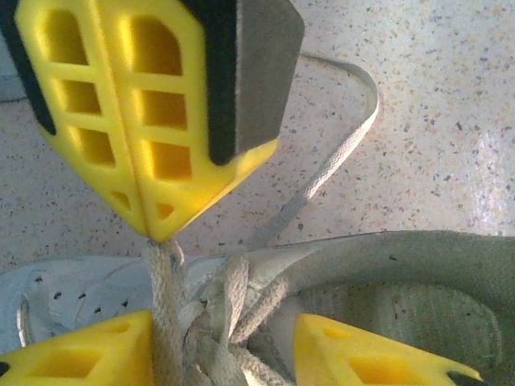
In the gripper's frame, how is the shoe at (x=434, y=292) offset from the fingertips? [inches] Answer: right by 3.7 inches, down by 1.4 inches, forward by 2.3 inches
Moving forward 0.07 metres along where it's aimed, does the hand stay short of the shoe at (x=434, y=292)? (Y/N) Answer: N
